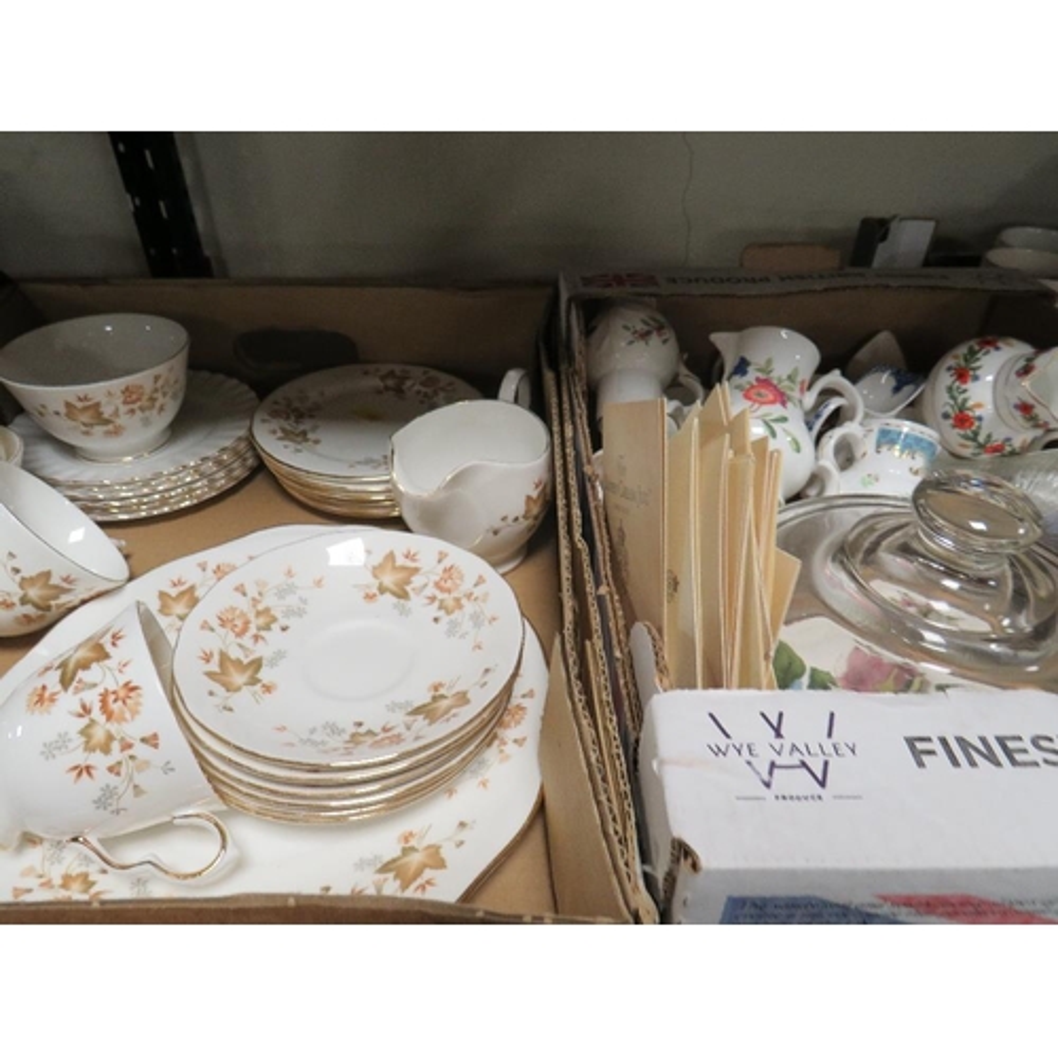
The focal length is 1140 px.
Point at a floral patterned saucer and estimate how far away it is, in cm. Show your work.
Position in the image: (348, 652)
Edge pixels: (174, 678), (521, 623)
Size in the image = sqrt((521 - 174)**2 + (678 - 623)**2) = 351 px
Actual size ~ 14.4 cm
Depth = focal length * actual size / size in the image = 1140 * 14.4 / 351 = 46.8 cm
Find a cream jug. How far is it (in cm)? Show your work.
Position in the image: (475, 477)
Edge pixels: (413, 420), (534, 532)
Size in the image = sqrt((534 - 413)**2 + (532 - 420)**2) = 165 px
Actual size ~ 7.3 cm
Depth = focal length * actual size / size in the image = 1140 * 7.3 / 165 = 50.4 cm
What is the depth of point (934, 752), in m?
0.344
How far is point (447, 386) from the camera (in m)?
0.606
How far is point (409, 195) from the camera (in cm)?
61.5
